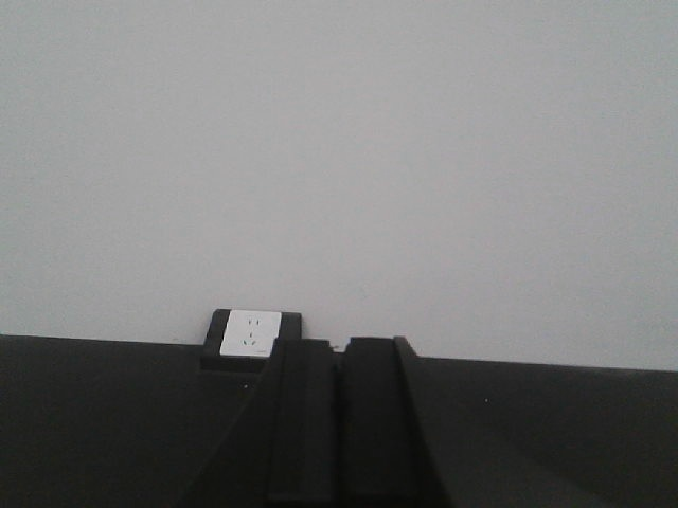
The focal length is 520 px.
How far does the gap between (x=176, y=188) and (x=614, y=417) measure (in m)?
0.717

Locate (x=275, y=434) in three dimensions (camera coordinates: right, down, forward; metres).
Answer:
(-0.010, 0.033, 0.087)

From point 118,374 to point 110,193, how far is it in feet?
0.926

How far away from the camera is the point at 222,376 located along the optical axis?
0.788 metres

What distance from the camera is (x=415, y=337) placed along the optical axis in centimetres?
86.6

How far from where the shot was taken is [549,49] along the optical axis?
0.760 m

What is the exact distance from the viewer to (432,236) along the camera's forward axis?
824 millimetres

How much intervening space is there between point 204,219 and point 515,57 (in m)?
0.532

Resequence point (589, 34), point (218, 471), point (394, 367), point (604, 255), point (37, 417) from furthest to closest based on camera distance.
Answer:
point (604, 255)
point (589, 34)
point (37, 417)
point (394, 367)
point (218, 471)

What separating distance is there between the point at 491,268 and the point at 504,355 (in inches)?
5.97

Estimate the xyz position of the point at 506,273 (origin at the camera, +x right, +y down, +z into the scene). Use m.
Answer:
(0.268, 0.057, 0.831)

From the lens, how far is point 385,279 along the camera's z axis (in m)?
0.845

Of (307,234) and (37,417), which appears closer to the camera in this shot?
(37,417)

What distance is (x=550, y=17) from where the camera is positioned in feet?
2.468

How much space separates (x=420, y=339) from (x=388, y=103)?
385 mm

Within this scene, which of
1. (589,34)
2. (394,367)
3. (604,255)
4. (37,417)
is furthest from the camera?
(604,255)

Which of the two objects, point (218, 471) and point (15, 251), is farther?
point (15, 251)

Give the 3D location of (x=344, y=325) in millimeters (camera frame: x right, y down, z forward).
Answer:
(11, 147, 867)

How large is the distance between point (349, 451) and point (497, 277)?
790 millimetres

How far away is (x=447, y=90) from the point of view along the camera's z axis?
2.550 ft

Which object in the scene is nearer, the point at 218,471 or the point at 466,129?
the point at 218,471

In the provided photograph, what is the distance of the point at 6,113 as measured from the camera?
819 millimetres

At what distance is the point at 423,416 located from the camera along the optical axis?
3.48 inches
